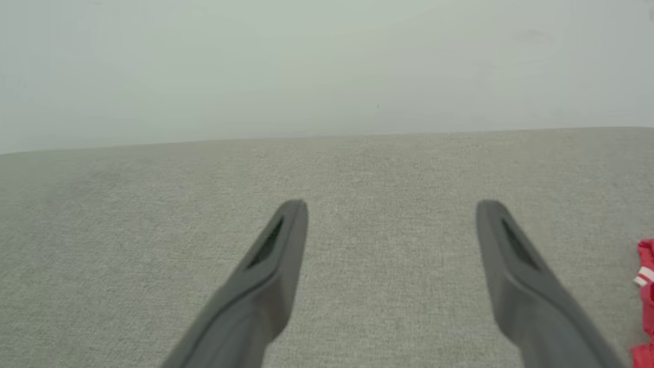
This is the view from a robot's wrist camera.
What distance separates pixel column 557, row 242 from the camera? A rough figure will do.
0.30 metres
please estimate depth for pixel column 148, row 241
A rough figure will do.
0.38 metres
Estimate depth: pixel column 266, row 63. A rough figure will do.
0.69 metres
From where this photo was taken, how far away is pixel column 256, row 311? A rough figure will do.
0.08 metres
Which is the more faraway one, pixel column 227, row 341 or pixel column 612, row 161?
Pixel column 612, row 161
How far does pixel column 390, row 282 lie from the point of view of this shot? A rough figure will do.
0.30 metres
